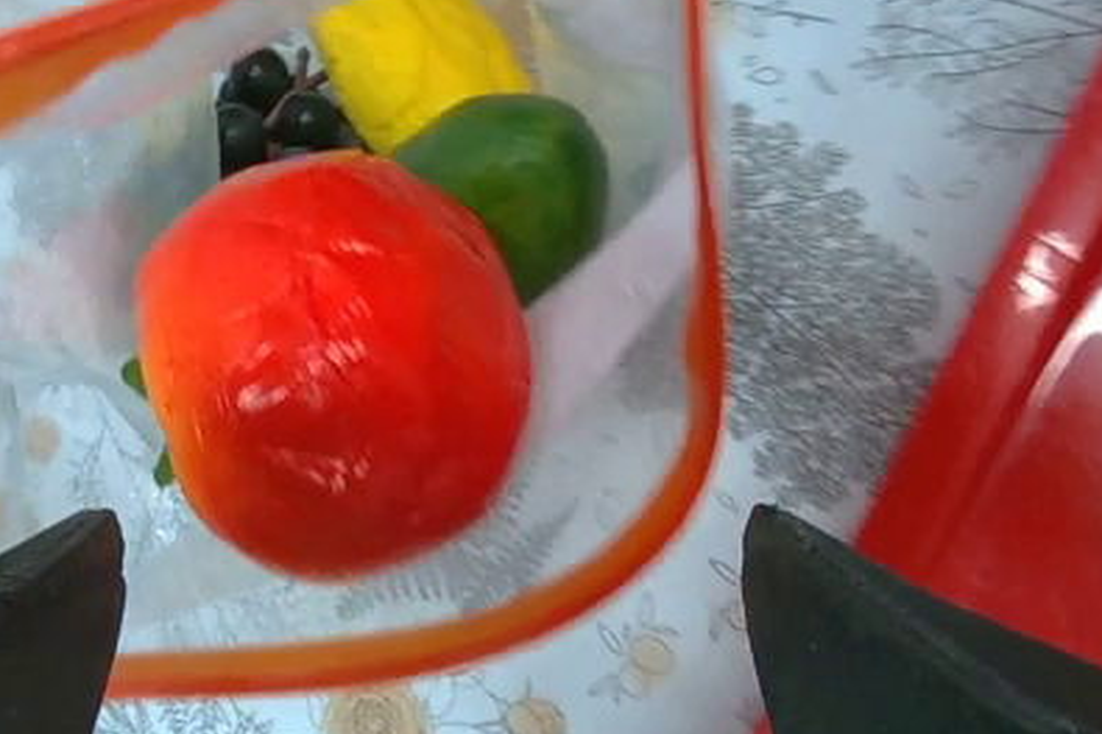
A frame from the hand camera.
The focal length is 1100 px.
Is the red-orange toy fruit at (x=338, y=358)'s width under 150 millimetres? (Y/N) Y
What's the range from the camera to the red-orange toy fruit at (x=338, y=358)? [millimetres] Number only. 159
